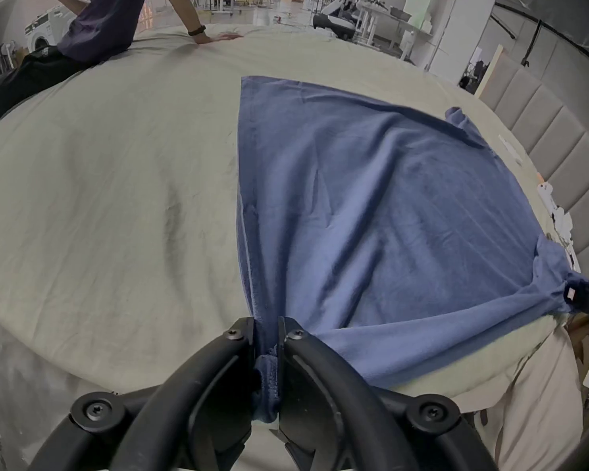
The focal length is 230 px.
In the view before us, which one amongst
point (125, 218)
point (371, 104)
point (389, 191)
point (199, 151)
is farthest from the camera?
point (371, 104)

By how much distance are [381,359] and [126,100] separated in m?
0.461

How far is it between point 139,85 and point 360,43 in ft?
13.515

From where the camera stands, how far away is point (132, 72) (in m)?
0.311

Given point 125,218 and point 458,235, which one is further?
point 458,235

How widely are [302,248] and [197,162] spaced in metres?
0.137

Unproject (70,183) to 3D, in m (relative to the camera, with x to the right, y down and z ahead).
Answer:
(-0.245, -0.055, 0.161)

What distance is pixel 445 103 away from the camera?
540mm

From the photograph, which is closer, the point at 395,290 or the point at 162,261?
the point at 162,261

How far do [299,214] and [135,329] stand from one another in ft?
0.524

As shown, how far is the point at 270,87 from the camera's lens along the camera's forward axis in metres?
0.310

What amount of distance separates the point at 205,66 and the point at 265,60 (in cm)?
14.1

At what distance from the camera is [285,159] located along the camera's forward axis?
230mm

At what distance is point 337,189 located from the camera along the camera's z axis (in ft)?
0.736

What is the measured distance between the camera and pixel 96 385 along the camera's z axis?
0.090 meters

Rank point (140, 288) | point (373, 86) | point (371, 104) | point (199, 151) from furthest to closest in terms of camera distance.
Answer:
point (373, 86) > point (371, 104) > point (199, 151) > point (140, 288)

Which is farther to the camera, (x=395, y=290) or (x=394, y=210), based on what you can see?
(x=394, y=210)

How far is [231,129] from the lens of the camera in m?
0.243

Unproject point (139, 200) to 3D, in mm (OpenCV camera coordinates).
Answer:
(-141, -31, 171)

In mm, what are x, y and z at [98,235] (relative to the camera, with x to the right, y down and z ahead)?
(-167, 3, 145)

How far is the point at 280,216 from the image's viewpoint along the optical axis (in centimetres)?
19.1

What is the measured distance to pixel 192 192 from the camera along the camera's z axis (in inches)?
7.38

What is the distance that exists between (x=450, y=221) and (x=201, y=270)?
28.8 cm
